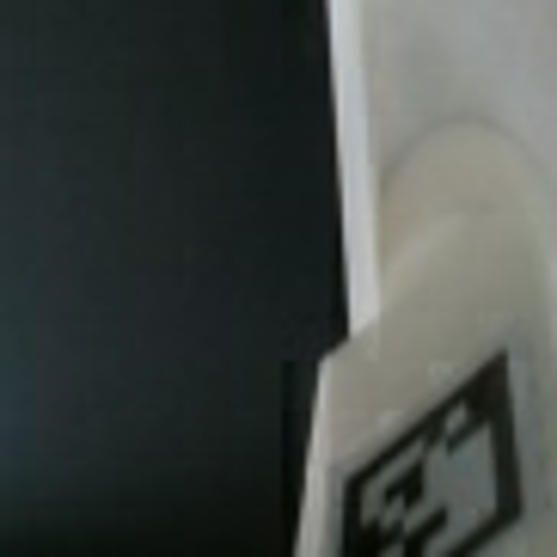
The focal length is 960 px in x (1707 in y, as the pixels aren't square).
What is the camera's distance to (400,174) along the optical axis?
0.150 meters

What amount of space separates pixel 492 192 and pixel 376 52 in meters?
0.022

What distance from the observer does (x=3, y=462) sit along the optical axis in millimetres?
176

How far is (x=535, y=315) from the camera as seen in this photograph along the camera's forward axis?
0.343 ft

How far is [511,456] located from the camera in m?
0.091

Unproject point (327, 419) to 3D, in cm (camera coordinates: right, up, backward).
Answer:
(0.6, -1.0, -11.8)

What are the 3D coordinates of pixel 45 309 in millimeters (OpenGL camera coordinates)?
(-38, -3, -169)

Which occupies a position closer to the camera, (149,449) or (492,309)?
(492,309)

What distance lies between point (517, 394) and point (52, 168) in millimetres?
92

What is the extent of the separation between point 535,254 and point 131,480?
0.084 meters

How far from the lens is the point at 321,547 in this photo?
102 mm

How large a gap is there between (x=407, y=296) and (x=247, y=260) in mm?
44

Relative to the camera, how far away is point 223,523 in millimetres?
173

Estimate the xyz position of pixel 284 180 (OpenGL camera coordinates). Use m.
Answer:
(0.001, 0.009, -0.159)

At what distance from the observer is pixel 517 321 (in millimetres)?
106

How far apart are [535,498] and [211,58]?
85 millimetres

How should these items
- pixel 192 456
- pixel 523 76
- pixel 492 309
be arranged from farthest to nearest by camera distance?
pixel 192 456 → pixel 523 76 → pixel 492 309

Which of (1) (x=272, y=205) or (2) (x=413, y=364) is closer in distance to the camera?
(2) (x=413, y=364)

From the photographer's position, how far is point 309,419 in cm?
16.7

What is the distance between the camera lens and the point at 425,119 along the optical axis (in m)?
0.151

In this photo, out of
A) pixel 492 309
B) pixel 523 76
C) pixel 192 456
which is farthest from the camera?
pixel 192 456

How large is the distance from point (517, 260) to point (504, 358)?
1.5 centimetres
